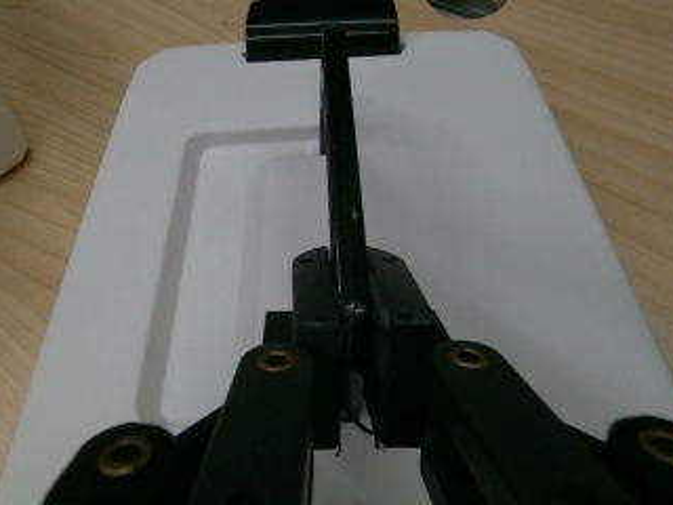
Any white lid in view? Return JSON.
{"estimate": true}
